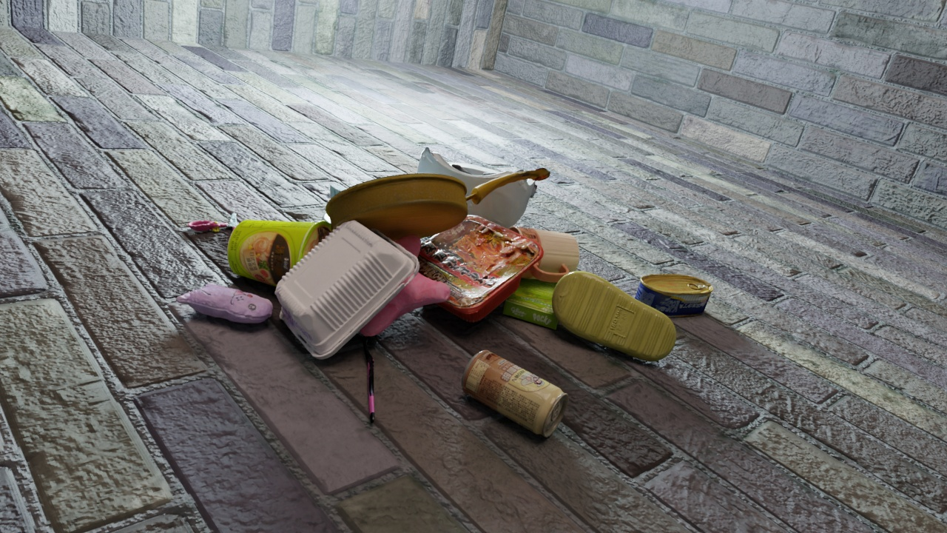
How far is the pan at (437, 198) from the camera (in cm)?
98.3
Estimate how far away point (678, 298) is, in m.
1.15
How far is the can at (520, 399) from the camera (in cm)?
78.8
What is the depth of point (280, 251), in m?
0.90
